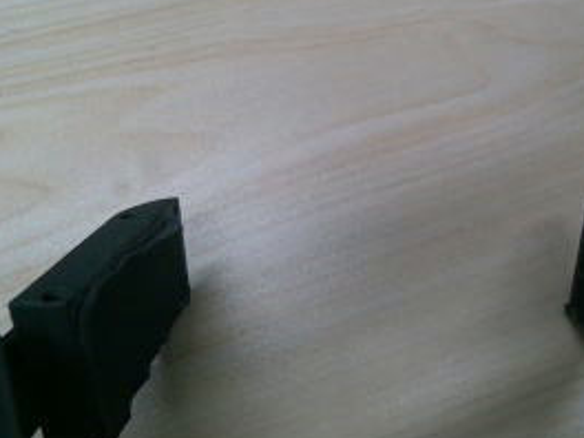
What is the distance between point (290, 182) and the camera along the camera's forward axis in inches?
4.90

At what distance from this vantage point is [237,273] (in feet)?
0.383

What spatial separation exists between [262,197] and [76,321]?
0.065 metres

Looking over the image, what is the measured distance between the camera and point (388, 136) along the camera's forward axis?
127mm

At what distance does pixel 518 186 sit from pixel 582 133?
0.083 ft

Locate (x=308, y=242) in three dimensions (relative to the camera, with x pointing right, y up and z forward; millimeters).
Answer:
(4, -6, 118)

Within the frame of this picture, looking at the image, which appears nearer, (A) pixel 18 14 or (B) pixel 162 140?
(B) pixel 162 140

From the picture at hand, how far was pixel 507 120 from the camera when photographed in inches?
4.93

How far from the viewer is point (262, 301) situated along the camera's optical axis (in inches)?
4.47

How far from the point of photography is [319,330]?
0.360 feet

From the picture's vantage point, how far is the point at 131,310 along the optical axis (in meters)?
0.076

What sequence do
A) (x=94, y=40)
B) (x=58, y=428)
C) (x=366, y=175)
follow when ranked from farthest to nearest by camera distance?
(x=94, y=40)
(x=366, y=175)
(x=58, y=428)

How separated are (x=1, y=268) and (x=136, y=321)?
0.209 ft

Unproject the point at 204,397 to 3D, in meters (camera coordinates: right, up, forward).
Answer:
(-0.018, -0.038, 0.106)

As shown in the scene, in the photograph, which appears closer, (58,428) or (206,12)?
(58,428)

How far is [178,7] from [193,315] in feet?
0.317

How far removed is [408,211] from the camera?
0.119 metres

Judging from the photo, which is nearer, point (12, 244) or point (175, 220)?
point (175, 220)

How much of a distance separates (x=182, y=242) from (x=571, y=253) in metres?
0.091

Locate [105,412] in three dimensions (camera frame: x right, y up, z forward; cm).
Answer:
(-2.5, -2.7, 6.9)

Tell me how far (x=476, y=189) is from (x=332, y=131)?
41 mm

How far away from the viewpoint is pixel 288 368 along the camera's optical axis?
107mm

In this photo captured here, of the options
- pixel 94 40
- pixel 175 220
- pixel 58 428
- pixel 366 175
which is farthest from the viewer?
pixel 94 40
